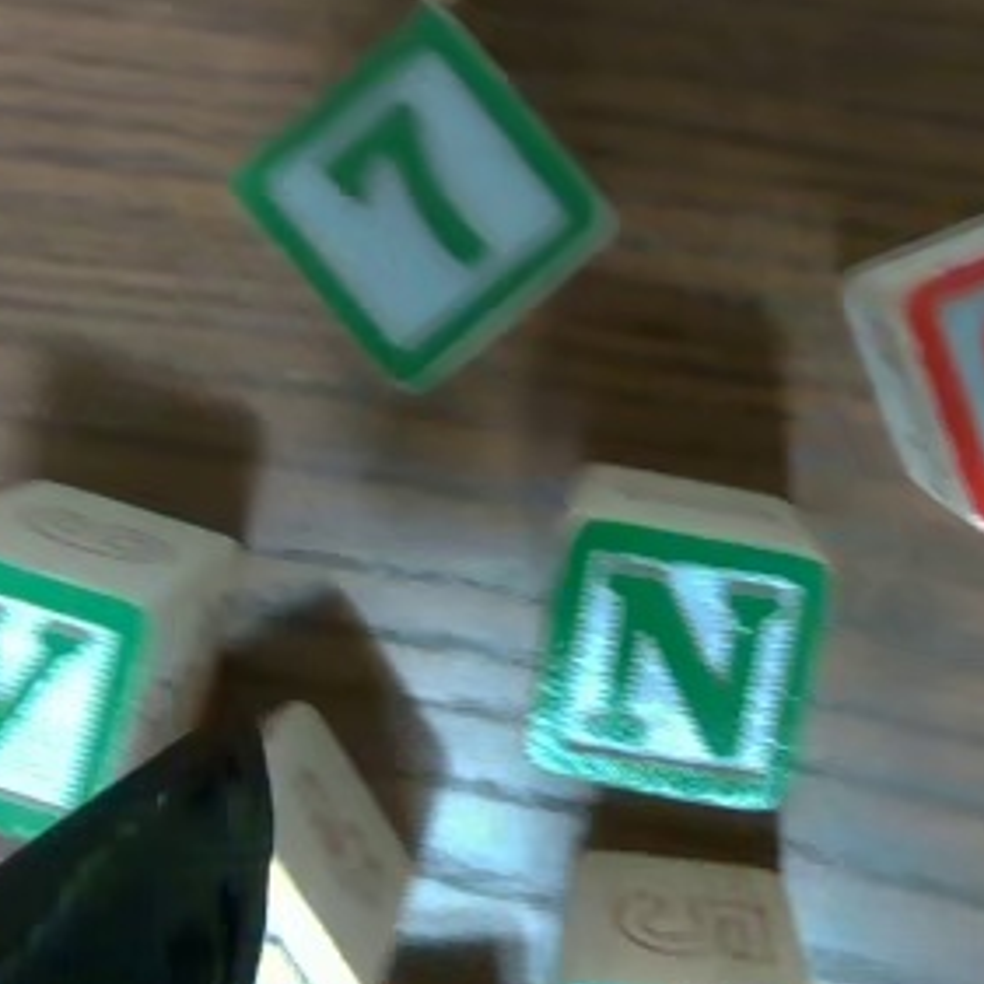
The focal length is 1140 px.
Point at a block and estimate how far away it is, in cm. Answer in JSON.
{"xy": [421, 197], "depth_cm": 11.9}
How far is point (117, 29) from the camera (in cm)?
14.7
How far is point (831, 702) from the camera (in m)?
0.157
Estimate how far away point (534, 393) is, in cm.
15.2
